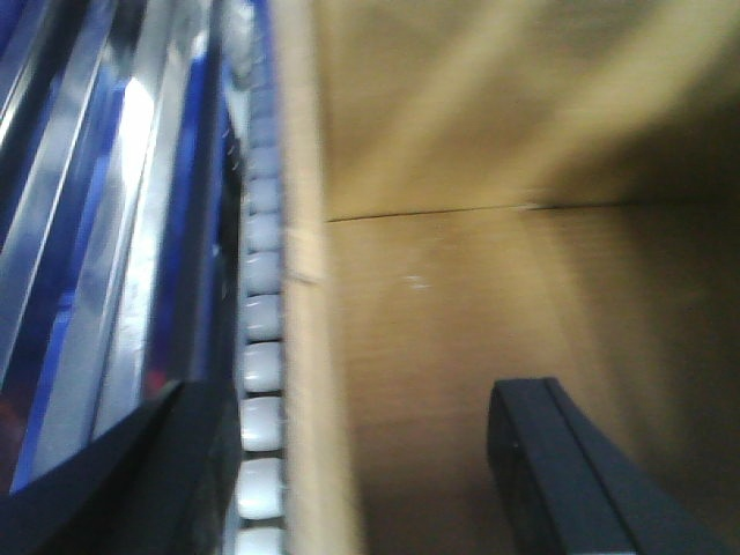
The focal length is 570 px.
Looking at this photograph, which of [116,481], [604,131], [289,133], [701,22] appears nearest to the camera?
[116,481]

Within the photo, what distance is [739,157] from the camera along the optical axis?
368 mm

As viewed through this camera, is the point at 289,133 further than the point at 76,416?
No

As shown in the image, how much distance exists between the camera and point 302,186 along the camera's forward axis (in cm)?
17.8

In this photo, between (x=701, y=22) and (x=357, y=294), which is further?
(x=357, y=294)

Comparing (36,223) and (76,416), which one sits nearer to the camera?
(76,416)

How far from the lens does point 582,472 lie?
0.083 meters

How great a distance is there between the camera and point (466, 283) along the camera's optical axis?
1.251ft

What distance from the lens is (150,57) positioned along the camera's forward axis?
1.703 feet

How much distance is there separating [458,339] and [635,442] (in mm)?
113

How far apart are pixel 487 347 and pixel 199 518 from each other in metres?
0.293

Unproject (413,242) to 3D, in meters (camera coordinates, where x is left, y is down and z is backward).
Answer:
(-0.039, -0.007, -0.398)

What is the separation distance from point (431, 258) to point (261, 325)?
4.86 inches

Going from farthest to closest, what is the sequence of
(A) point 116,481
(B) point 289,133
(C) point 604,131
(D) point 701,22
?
1. (C) point 604,131
2. (D) point 701,22
3. (B) point 289,133
4. (A) point 116,481

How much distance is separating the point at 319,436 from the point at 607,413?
9.68 inches

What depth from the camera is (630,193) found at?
1.336 feet

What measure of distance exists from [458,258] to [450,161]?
0.231 feet

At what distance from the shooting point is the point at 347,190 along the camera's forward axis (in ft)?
1.245

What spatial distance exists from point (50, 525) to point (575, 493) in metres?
0.067

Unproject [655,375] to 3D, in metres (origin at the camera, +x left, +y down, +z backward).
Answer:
(-0.182, 0.075, -0.351)

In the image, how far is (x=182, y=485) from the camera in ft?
0.270

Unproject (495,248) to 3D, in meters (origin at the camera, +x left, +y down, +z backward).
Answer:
(-0.096, -0.003, -0.398)

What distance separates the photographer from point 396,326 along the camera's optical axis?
0.365 metres
